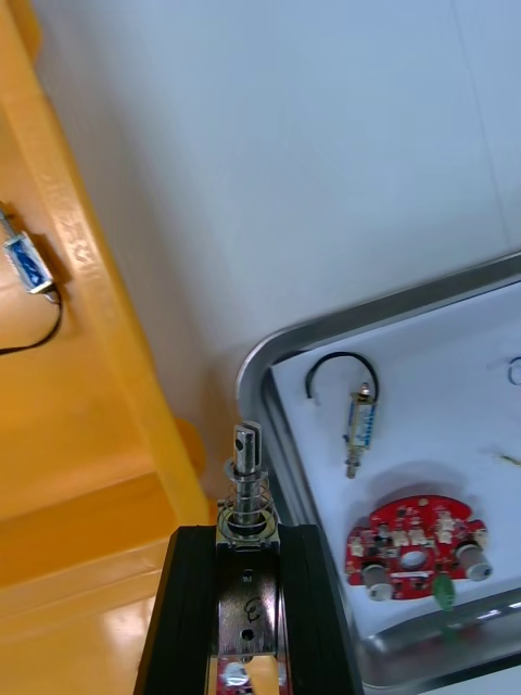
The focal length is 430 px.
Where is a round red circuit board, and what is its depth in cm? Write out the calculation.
Pixel: (411, 544)
Endpoints: (346, 547), (460, 547)
Size in pixels = 460 − 346 = 114 px
True size ≈ 7.4 cm
Depth = focal length × true size / size in pixels = 430 × 7.4 / 114 = 27.9 cm
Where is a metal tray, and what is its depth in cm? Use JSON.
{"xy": [493, 633], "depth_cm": 27.9}
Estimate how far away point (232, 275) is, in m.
0.25
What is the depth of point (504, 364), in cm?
26.0
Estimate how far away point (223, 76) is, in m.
0.23
